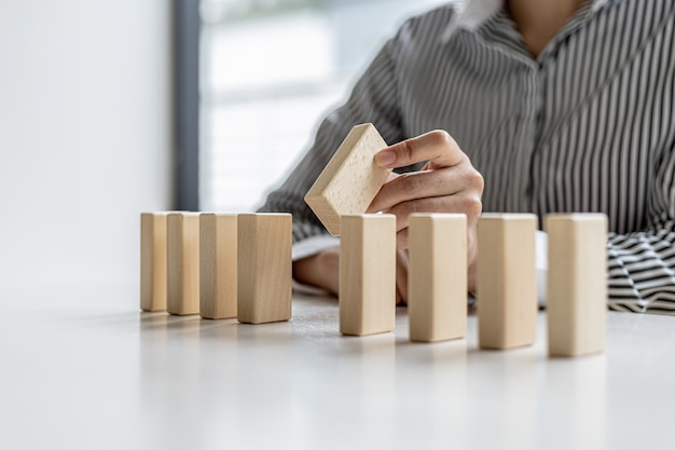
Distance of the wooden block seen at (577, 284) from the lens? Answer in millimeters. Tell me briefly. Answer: The depth is 488 millimetres.
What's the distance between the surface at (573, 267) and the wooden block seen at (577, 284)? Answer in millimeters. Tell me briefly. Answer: Approximately 7 millimetres.
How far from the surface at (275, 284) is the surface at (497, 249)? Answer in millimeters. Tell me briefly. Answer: 124 millimetres or so.
